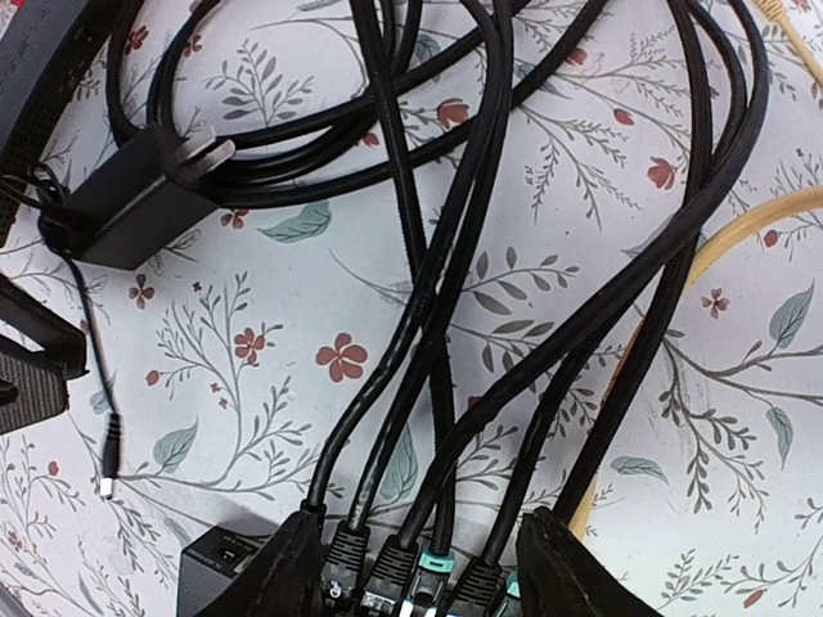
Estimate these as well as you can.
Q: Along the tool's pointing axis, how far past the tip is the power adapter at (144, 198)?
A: 0.057 m
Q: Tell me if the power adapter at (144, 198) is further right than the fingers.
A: no
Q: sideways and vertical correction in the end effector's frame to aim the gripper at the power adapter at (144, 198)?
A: left by 0.085 m, then up by 0.068 m
